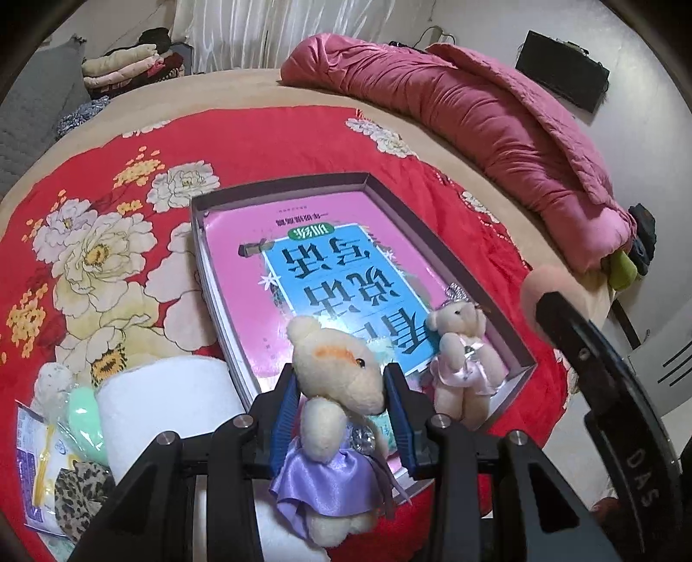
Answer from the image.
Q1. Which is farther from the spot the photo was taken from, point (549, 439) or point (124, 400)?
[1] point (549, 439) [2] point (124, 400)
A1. [1]

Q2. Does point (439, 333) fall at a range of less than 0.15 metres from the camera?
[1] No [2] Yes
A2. [1]

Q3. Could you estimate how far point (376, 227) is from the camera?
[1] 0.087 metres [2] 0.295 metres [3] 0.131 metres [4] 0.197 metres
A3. [2]

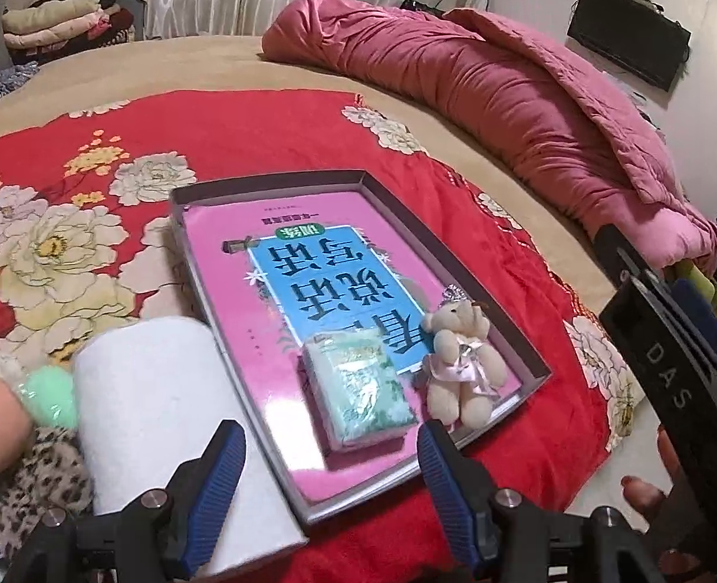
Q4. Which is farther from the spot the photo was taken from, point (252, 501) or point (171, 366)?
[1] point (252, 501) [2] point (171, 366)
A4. [2]

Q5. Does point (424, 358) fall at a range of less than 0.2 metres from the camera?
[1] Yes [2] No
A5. [2]

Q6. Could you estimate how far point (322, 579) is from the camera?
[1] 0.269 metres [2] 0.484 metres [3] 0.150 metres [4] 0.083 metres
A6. [3]

